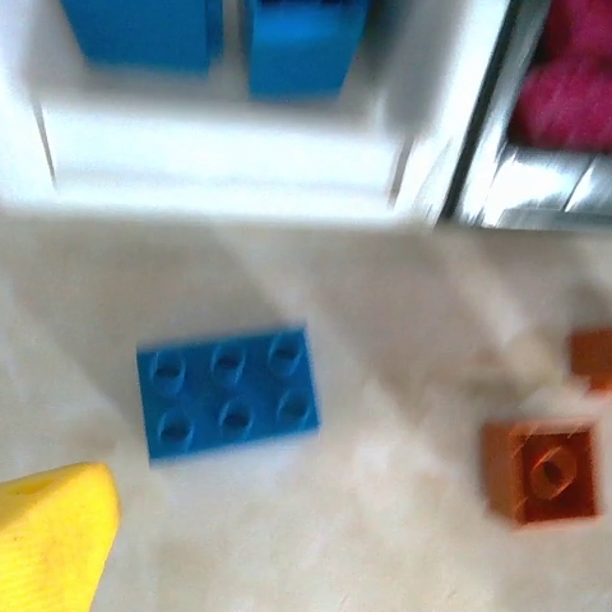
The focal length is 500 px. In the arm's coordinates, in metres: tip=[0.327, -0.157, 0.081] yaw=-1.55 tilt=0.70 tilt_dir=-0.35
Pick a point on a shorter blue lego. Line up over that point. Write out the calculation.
Shorter blue lego: pixel (241, 389)
Spot straight below the gripper: (301, 455)
Gap right in the image ≈ -0.021 m
Gap up in the image ≈ 0.020 m
Image right, in the arm's axes = (cos(yaw), sin(yaw)) = (cos(-1.55), sin(-1.55)) = (0.021, -1.000)
Image up, in the arm's axes = (-sin(yaw), cos(yaw)) = (1.000, 0.021)
Move = gap right × image right + gap up × image up = -0.021 × (0.021, -1.000) + 0.020 × (1.000, 0.021) = (0.020, 0.021) m
Target = tip + move = (0.327, -0.157) + (0.020, 0.021) = (0.347, -0.136) m
Length of the move = √(0.020² + 0.021²) = 0.029 m
Lined up before moving (within 0.02 m)? 0.029 ≥ 0.02, so no
